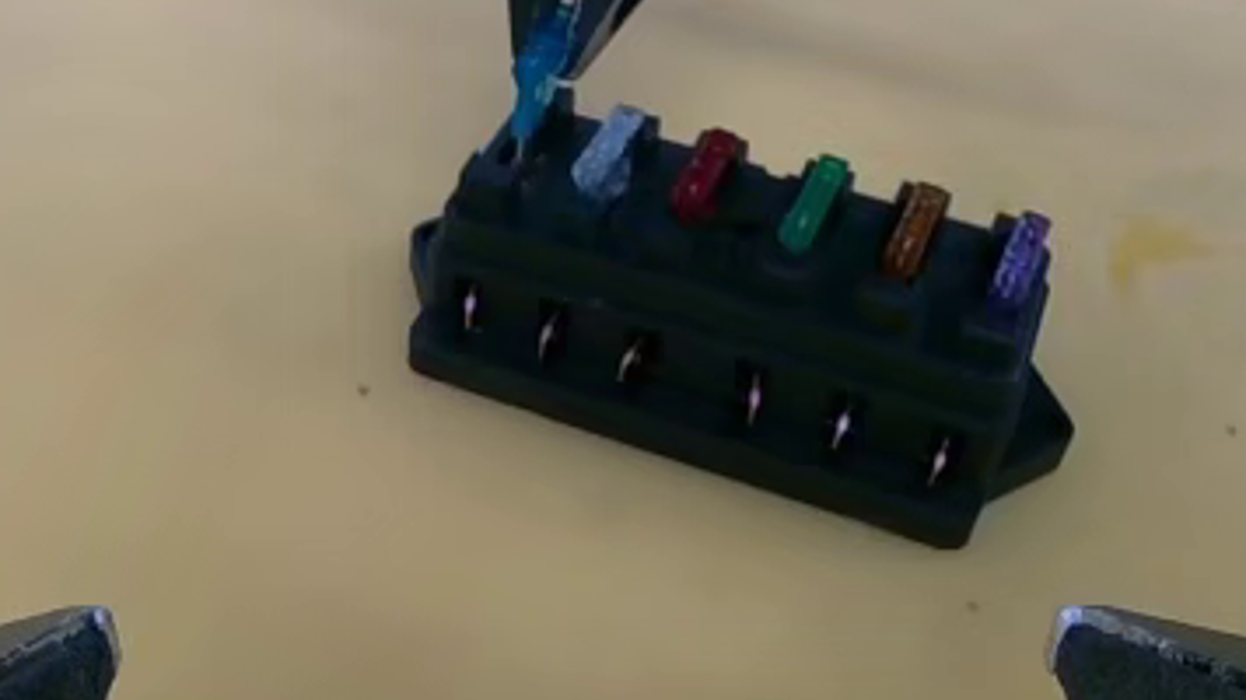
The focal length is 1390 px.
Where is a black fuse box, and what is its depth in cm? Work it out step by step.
Location: (817, 376)
Edge pixels: (445, 207), (1066, 414)
Apparent span = √((1066 − 445)² + (414 − 207)²) = 655 px
Physical span ≈ 10.6 cm
Depth = focal length × physical span ÷ apparent span = 1390 × 10.6 ÷ 655 = 22.5 cm
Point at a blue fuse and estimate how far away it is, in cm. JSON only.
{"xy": [607, 166], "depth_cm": 21.4}
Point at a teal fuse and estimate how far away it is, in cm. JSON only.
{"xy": [824, 180], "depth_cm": 20.9}
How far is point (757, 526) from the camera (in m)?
0.217
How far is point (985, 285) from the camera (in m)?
0.209
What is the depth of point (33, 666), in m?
0.088
